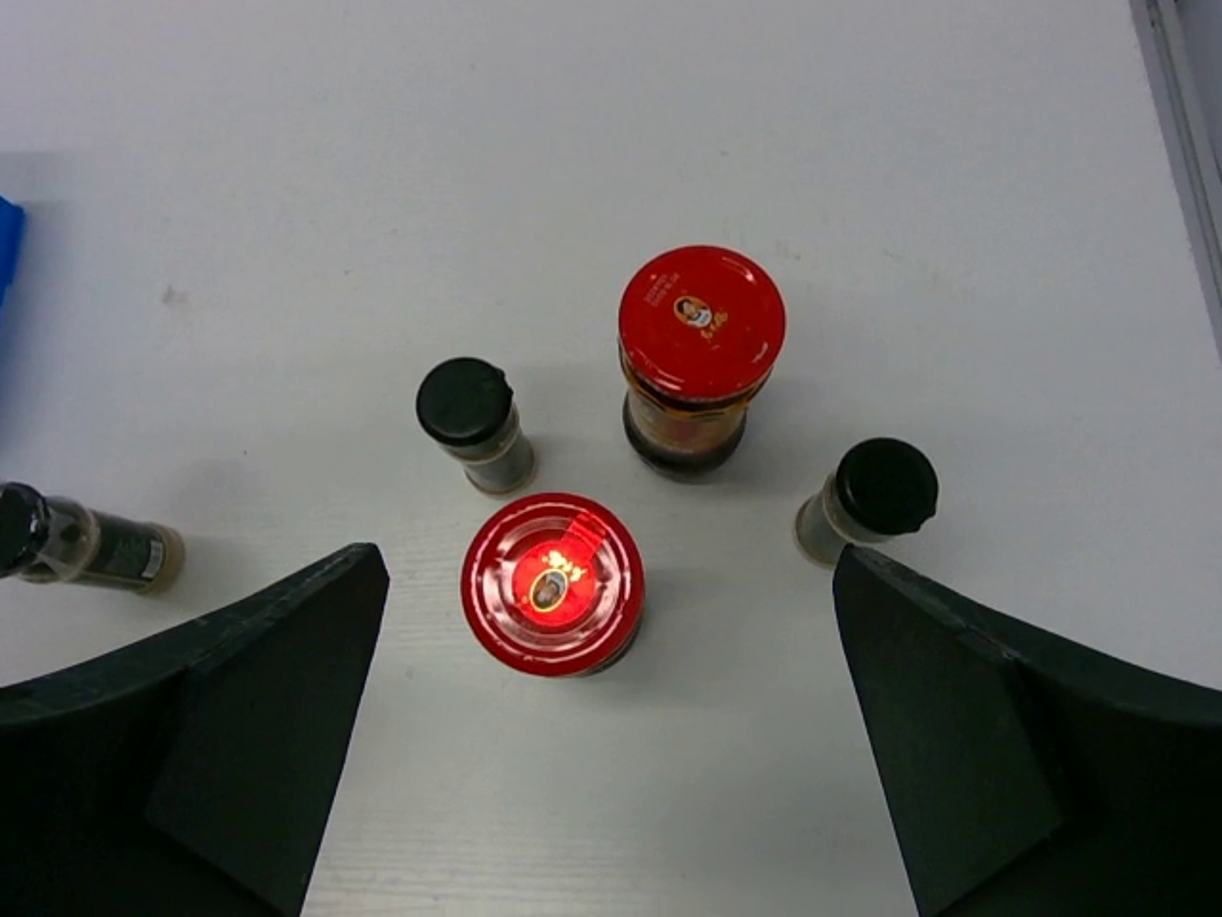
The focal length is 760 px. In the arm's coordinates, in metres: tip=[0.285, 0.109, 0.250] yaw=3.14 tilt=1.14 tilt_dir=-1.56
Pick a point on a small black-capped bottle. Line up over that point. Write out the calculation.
Small black-capped bottle: pixel (58, 539)
Where the gripper would land: (622, 611)
Error right in the image ~ -0.244 m
Error up in the image ~ 0.035 m
Image right, in the arm's axes = (cos(yaw), sin(yaw)) = (cos(3.14), sin(3.14)) = (-1.000, 0.002)
Image up, in the arm's axes = (-sin(yaw), cos(yaw)) = (-0.002, -1.000)
Move = error right * image right + error up * image up = -0.244 * (-1.000, 0.002) + 0.035 * (-0.002, -1.000) = (0.244, -0.035) m
Goal = tip + move = (0.285, 0.109) + (0.244, -0.035) = (0.529, 0.074) m
Length of the move = sqrt(0.244**2 + (-0.035)**2) = 0.246 m
Lined up before the move (within 0.02 m)? 0.246 >= 0.02, so no
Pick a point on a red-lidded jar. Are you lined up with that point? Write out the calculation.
Red-lidded jar: pixel (554, 572)
Where the gripper would land: (622, 611)
Error right in the image ~ -0.024 m
Error up in the image ~ 0.014 m
Image right, in the arm's axes = (cos(yaw), sin(yaw)) = (cos(3.14), sin(3.14)) = (-1.000, 0.002)
Image up, in the arm's axes = (-sin(yaw), cos(yaw)) = (-0.002, -1.000)
Move = error right * image right + error up * image up = -0.024 * (-1.000, 0.002) + 0.014 * (-0.002, -1.000) = (0.024, -0.014) m
Goal = tip + move = (0.285, 0.109) + (0.024, -0.014) = (0.309, 0.095) m
Length of the move = sqrt(0.024**2 + (-0.014)**2) = 0.028 m
Lined up (within 0.02 m)? 0.028 >= 0.02, so no
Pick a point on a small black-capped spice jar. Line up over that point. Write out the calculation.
Small black-capped spice jar: pixel (464, 400)
Where the gripper would land: (622, 611)
Error right in the image ~ -0.066 m
Error up in the image ~ 0.091 m
Image right, in the arm's axes = (cos(yaw), sin(yaw)) = (cos(3.14), sin(3.14)) = (-1.000, 0.002)
Image up, in the arm's axes = (-sin(yaw), cos(yaw)) = (-0.002, -1.000)
Move = error right * image right + error up * image up = -0.066 * (-1.000, 0.002) + 0.091 * (-0.002, -1.000) = (0.066, -0.091) m
Goal = tip + move = (0.285, 0.109) + (0.066, -0.091) = (0.351, 0.018) m
Length of the move = sqrt(0.066**2 + (-0.091)**2) = 0.112 m
Lined up before the move (within 0.02 m)? 0.112 >= 0.02, so no
